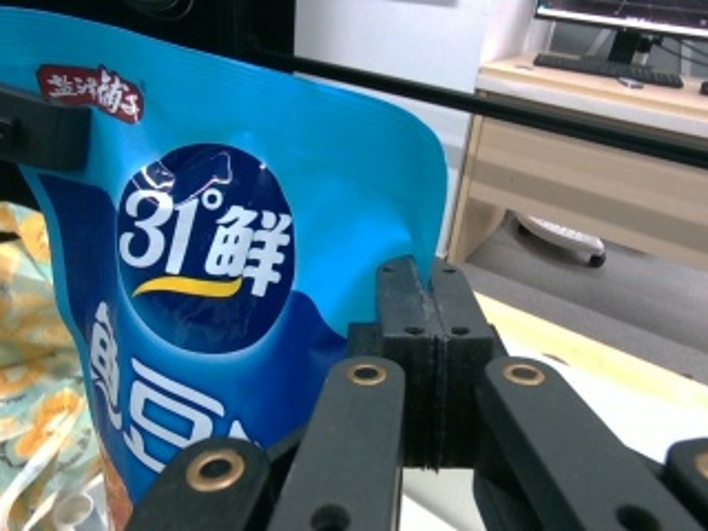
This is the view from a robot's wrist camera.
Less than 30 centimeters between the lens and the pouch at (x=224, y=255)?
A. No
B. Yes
B.
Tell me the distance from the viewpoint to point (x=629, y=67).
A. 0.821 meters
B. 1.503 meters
B.
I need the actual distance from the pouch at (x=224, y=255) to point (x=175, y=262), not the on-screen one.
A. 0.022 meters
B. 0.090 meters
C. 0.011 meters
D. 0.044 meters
A.
